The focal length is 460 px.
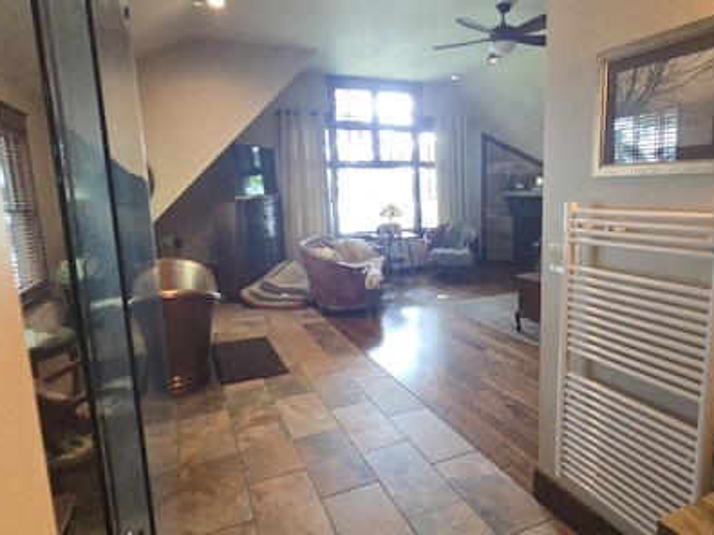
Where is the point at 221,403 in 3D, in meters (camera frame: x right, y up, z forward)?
(-0.90, -0.93, 3.27)

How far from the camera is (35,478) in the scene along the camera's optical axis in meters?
0.53

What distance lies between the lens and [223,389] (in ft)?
11.5

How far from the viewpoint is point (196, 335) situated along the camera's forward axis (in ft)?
11.4

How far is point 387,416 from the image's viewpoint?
115 inches

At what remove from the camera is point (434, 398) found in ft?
10.3

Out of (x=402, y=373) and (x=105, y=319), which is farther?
(x=402, y=373)

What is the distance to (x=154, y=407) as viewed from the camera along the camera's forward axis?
60.5 inches

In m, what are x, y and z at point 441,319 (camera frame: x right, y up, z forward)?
(0.97, -0.57, 5.05)

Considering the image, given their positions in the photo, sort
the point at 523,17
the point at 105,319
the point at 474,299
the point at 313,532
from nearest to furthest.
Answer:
the point at 105,319 < the point at 313,532 < the point at 523,17 < the point at 474,299

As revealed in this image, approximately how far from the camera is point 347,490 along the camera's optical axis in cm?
222

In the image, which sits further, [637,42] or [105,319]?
[637,42]

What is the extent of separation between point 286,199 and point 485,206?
3.71 metres

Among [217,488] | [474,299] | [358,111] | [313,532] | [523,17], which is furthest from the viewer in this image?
[358,111]

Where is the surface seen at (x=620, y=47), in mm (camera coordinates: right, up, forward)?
(860, 714, 1405)

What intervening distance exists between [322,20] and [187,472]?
13.3 ft

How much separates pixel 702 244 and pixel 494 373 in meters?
2.48

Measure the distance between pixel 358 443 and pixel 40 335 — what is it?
89.6 inches

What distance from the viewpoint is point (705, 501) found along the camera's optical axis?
98cm

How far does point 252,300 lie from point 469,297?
2780mm

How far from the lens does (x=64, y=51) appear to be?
0.78 m

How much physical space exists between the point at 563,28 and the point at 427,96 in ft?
21.4

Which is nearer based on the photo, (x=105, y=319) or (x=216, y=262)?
(x=105, y=319)
